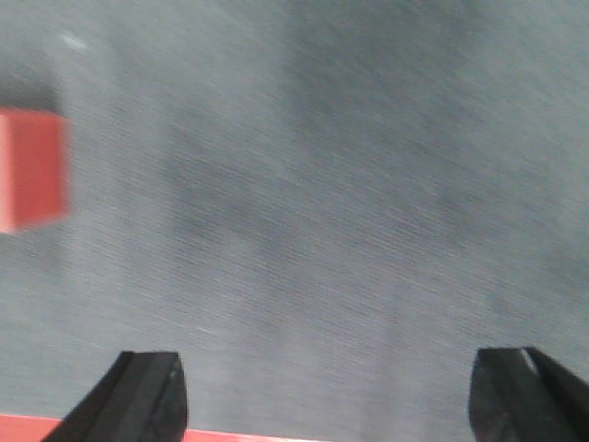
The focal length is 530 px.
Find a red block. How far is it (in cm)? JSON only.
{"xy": [18, 169], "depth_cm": 16.4}
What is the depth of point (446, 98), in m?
0.168
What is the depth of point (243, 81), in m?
0.173
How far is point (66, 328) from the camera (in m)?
0.198
